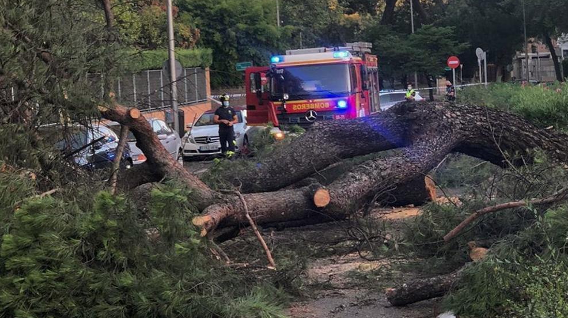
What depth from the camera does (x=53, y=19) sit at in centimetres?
725

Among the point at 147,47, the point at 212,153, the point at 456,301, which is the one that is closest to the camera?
the point at 456,301

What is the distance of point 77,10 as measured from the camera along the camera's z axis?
769 centimetres

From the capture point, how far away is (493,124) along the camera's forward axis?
923 cm

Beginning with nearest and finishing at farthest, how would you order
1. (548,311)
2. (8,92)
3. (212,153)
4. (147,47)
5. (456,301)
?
(548,311) < (456,301) < (8,92) < (147,47) < (212,153)

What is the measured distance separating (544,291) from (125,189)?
14.4 ft

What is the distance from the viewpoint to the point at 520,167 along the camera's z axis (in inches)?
351

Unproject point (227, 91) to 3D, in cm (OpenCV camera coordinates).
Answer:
(-261, -312, 3854)

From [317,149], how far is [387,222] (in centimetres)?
145

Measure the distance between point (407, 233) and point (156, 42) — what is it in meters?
3.89

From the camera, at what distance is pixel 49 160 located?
7287 mm

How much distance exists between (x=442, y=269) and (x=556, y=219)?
5.46ft

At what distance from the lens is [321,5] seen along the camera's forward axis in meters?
46.4

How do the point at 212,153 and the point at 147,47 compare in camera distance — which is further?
the point at 212,153

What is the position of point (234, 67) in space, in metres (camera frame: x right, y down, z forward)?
(-2.09, -3.90, 35.58)

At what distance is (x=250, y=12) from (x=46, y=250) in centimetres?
3004

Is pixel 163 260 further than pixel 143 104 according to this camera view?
No

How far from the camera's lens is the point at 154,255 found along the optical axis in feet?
20.6

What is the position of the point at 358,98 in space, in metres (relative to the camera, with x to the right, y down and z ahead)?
(1.71, -1.41, 19.36)

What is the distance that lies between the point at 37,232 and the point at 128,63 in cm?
217

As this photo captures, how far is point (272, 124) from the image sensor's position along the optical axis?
16658 mm

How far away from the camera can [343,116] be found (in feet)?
61.6
